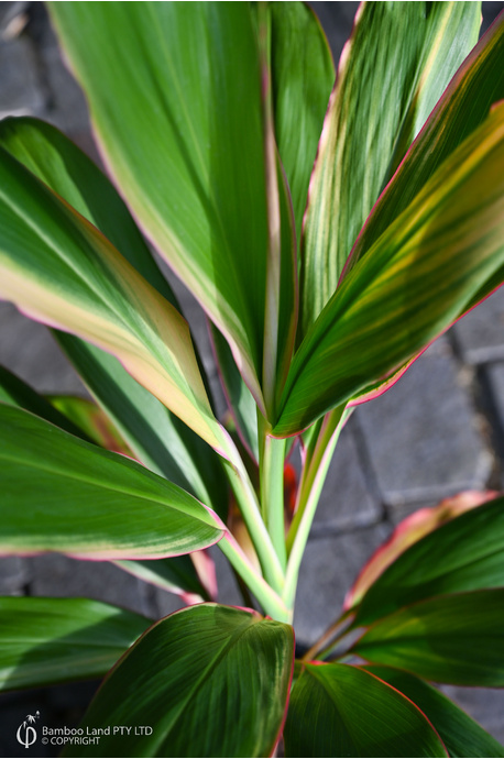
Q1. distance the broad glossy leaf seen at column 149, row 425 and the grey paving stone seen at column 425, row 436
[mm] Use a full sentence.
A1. From the broad glossy leaf seen at column 149, row 425 to the grey paving stone seen at column 425, row 436 it is 421 mm.

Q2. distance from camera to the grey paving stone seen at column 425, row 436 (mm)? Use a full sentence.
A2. Relative to the camera, the grey paving stone seen at column 425, row 436 sits at a depth of 870 mm.

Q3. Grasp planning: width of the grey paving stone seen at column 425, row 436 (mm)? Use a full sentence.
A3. From the image, the width of the grey paving stone seen at column 425, row 436 is estimated at 110 mm.

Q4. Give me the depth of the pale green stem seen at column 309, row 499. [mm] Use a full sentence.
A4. The distance between the lens and the pale green stem seen at column 309, row 499 is 481 mm.

